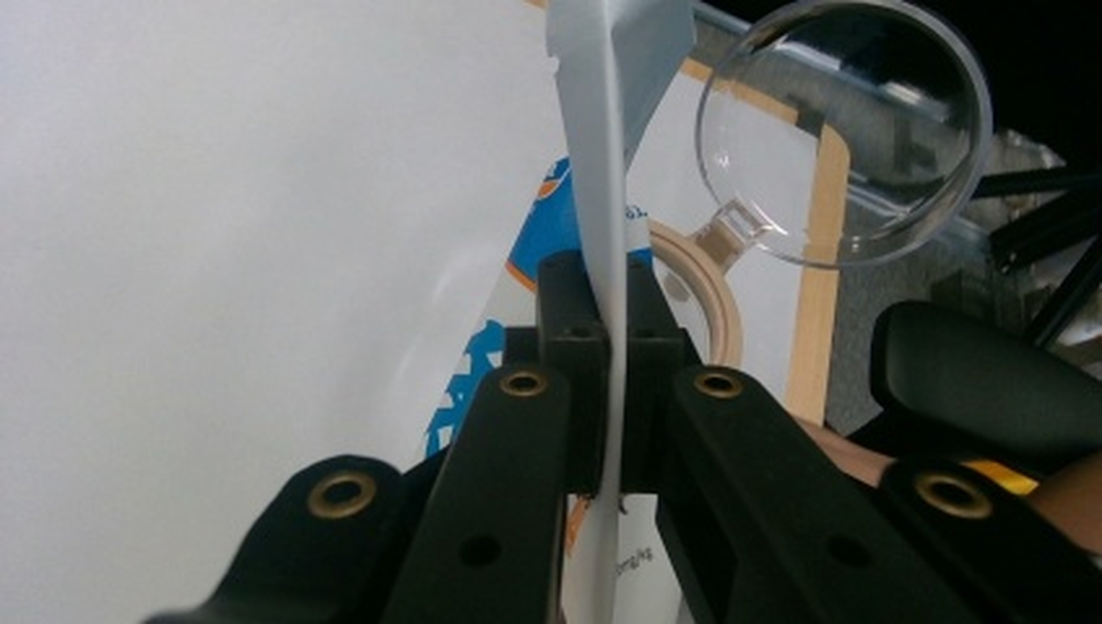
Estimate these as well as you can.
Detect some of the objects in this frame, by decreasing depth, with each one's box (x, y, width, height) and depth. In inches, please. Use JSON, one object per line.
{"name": "black chair", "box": [704, 0, 398, 346], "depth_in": 43.6}
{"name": "black chair", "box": [850, 302, 252, 176], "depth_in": 14.5}
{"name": "beige tape roll", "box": [650, 221, 93, 146], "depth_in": 8.0}

